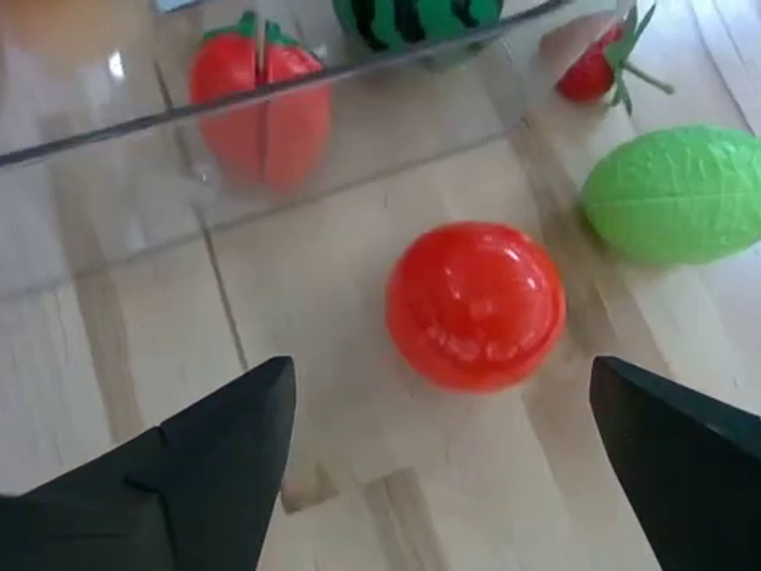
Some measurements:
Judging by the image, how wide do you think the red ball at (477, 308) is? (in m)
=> 0.053 metres
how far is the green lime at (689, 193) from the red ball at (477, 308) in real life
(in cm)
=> 8.0 centimetres
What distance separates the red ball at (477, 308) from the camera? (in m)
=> 0.149 metres
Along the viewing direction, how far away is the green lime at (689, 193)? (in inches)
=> 6.5 inches
